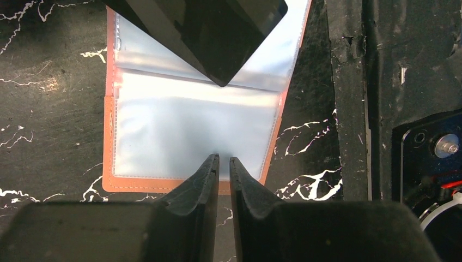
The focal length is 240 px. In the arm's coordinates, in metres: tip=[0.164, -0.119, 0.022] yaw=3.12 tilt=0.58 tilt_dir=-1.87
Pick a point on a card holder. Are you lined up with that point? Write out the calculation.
Card holder: pixel (178, 119)
Where the gripper would land: (221, 157)
Offset right in the picture ≈ -0.026 m
Offset up in the picture ≈ 0.027 m
Picture right, in the arm's axes = (cos(yaw), sin(yaw)) = (cos(3.12), sin(3.12)) = (-1.000, 0.022)
Picture up, in the arm's axes = (-sin(yaw), cos(yaw)) = (-0.022, -1.000)
Move = offset right * picture right + offset up * picture up = -0.026 * (-1.000, 0.022) + 0.027 * (-0.022, -1.000) = (0.025, -0.028) m
Target = tip + move = (0.164, -0.119) + (0.025, -0.028) = (0.189, -0.147) m
Length of the move = sqrt(0.025^2 + (-0.028)^2) = 0.038 m
Lined up (within 0.02 m)? 0.038 >= 0.02, so no
